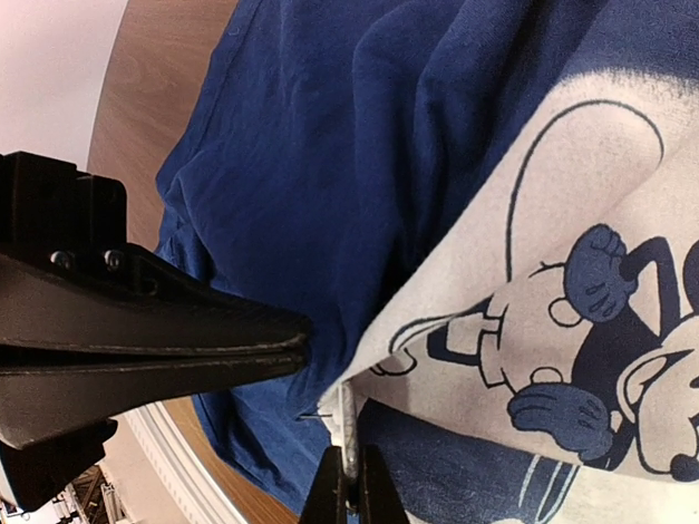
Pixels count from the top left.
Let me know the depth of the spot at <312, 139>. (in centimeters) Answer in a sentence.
The spot at <312, 139> is at a depth of 16.8 centimetres.
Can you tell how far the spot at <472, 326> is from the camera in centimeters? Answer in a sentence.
The spot at <472, 326> sits 9.7 centimetres from the camera.
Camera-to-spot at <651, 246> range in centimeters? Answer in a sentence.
Along the camera's viewing axis, the spot at <651, 246> is 7.3 centimetres out.
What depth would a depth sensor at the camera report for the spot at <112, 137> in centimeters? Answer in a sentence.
From where the picture was taken, the spot at <112, 137> is about 37.3 centimetres away.
